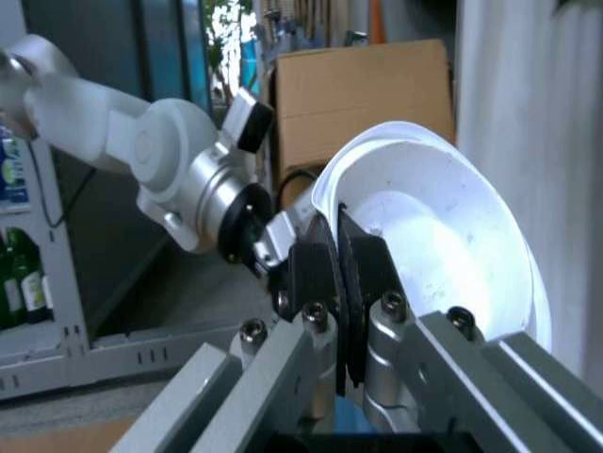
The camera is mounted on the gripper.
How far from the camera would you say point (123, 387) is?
About 769 mm.
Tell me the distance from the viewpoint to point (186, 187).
Depth: 309 mm.
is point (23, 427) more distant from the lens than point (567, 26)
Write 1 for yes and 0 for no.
1
